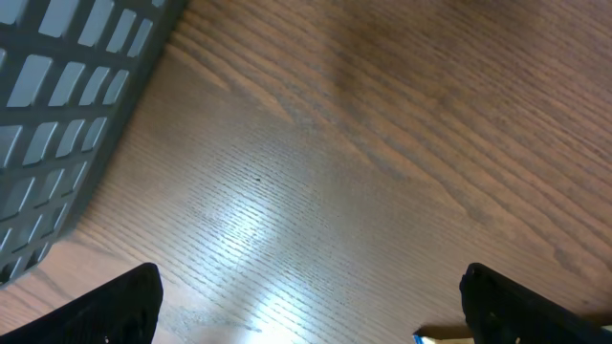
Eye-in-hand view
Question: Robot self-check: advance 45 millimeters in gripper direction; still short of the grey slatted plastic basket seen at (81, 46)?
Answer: Yes

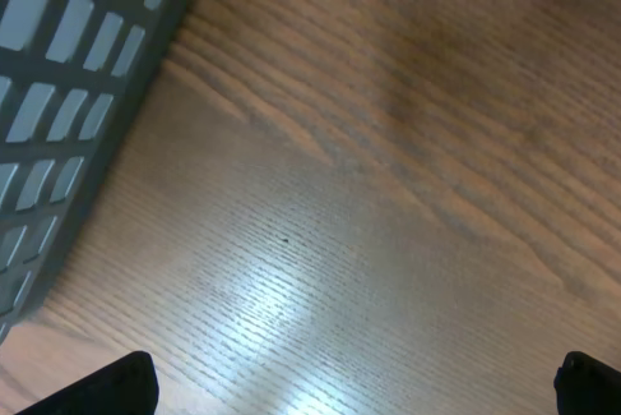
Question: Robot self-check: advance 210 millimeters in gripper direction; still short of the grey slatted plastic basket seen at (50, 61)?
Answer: No

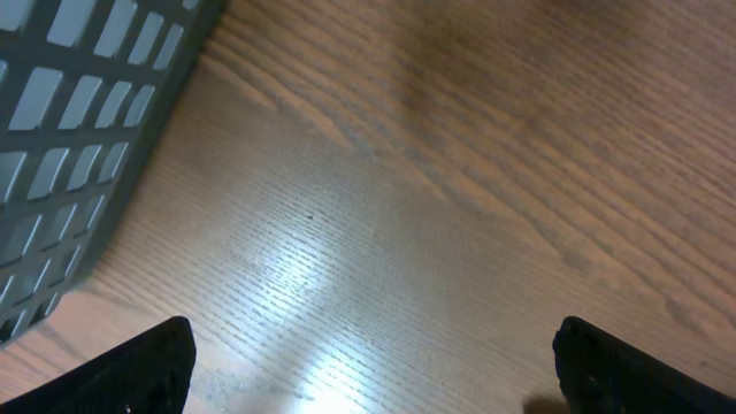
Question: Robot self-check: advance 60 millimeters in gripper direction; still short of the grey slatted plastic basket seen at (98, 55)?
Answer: Yes

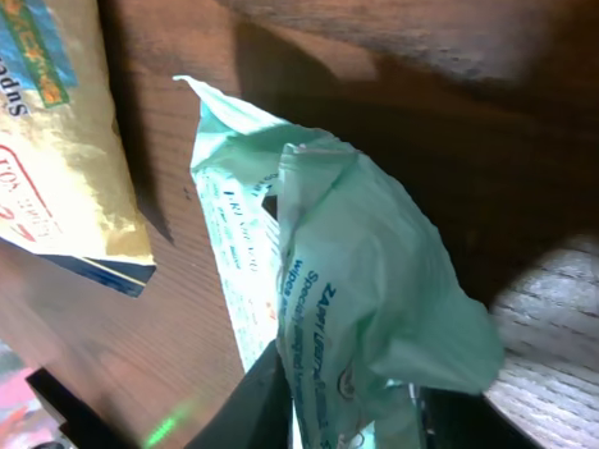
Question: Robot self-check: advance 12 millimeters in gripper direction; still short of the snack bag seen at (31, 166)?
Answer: Yes

